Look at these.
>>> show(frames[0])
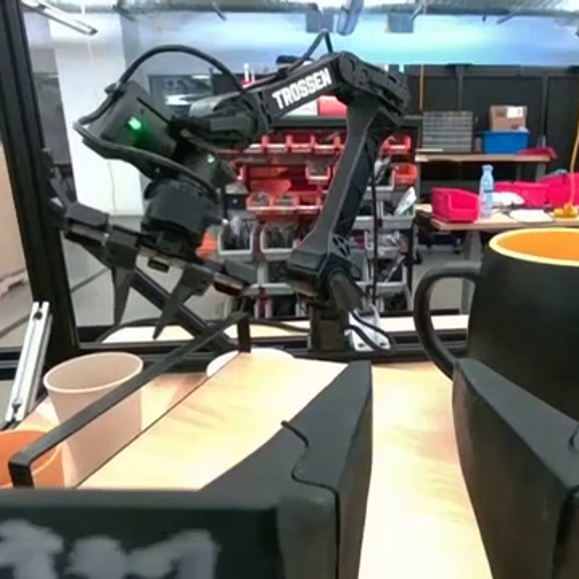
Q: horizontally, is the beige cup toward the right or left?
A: Left.
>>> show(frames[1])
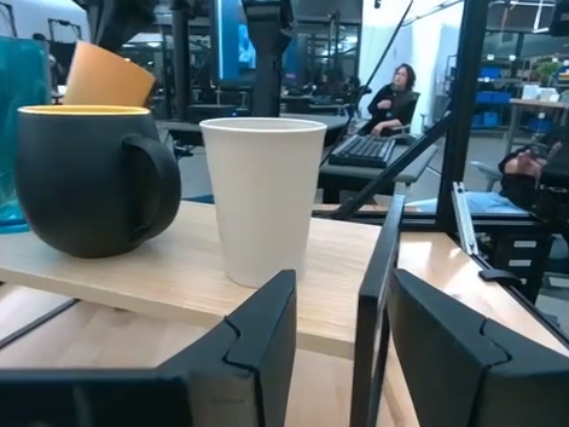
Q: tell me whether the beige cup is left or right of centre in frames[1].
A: Left.
